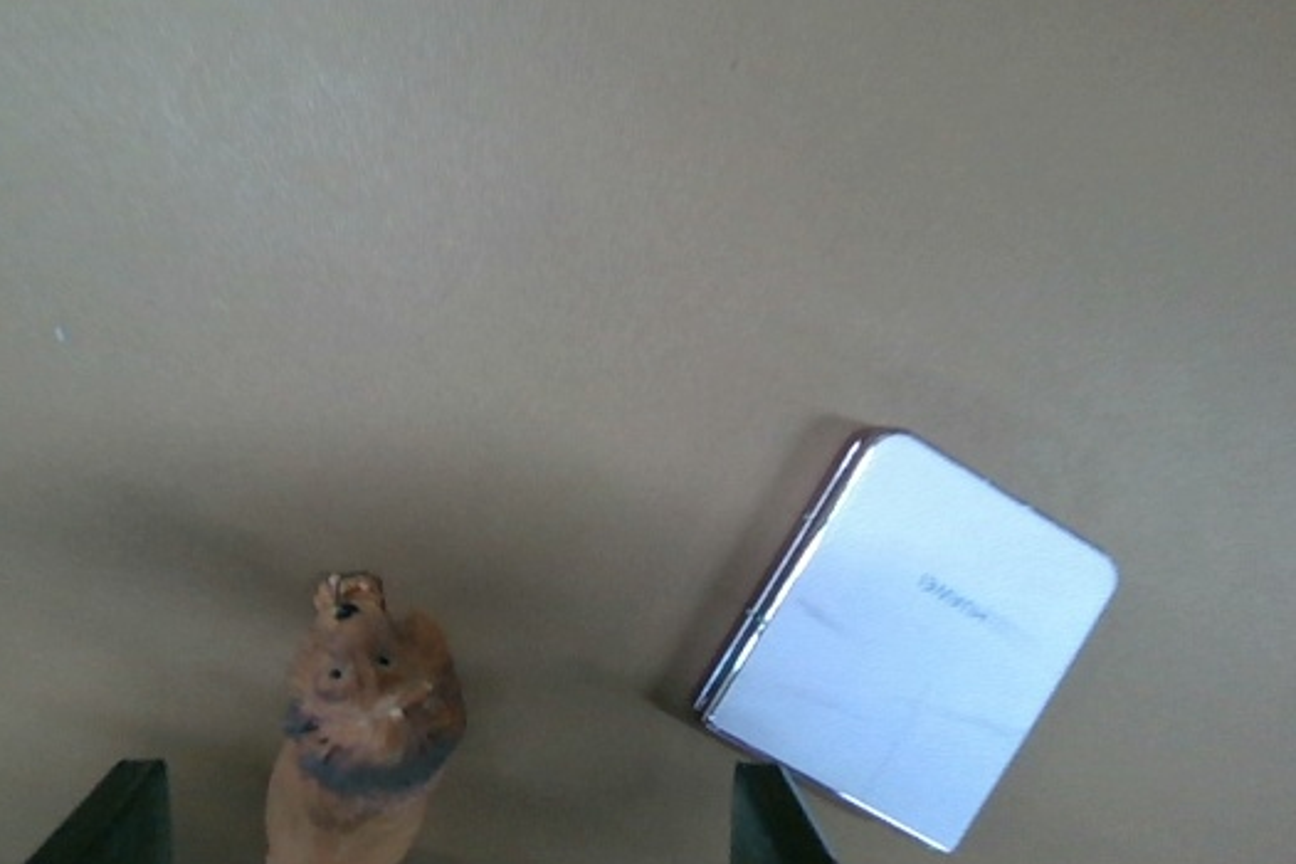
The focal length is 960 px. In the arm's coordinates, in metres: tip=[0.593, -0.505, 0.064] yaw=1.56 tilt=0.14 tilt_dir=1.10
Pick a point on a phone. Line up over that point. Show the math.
Phone: pixel (909, 635)
Where the gripper would land: (449, 752)
Gap right in the image ≈ 0.114 m
Gap up in the image ≈ -0.002 m
Image right, in the arm's axes = (cos(yaw), sin(yaw)) = (cos(1.56), sin(1.56)) = (0.011, 1.000)
Image up, in the arm's axes = (-sin(yaw), cos(yaw)) = (-1.000, 0.011)
Move = gap right * image right + gap up * image up = 0.114 * (0.011, 1.000) + (-0.002) * (-1.000, 0.011) = (0.003, 0.114) m
Target = tip + move = (0.593, -0.505) + (0.003, 0.114) = (0.596, -0.391) m
Distance to move = sqrt(0.003^2 + 0.114^2) = 0.114 m
Lined up before moving (within 0.02 m)? 0.114 >= 0.02, so no
